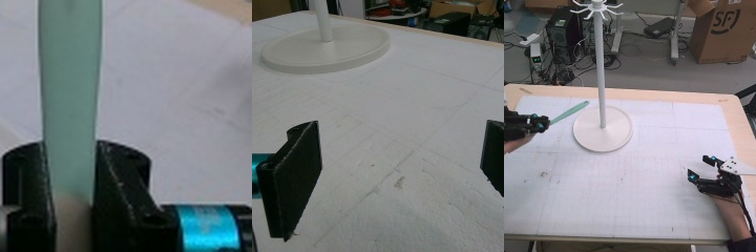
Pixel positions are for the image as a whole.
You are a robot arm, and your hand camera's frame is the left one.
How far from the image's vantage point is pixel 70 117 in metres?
0.102

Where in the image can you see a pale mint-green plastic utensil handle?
(67, 55)

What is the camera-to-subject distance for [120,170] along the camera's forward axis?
93 millimetres

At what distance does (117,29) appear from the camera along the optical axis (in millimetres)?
614

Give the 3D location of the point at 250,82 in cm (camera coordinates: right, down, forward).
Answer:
(12.7, -4.5, 58.3)

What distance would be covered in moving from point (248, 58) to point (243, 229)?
55.5cm

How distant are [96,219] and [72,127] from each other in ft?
0.061

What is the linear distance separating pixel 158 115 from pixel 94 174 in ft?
1.337

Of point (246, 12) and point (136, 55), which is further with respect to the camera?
point (246, 12)

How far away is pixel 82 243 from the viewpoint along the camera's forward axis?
95 mm

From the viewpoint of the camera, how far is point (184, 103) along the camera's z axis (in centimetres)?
52.9

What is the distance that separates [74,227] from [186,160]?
375 millimetres

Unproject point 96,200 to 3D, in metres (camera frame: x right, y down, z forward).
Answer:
(-0.006, 0.014, 0.098)

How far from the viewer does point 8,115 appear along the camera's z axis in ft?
1.502

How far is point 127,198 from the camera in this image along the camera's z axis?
84 mm

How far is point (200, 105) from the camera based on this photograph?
0.533 m
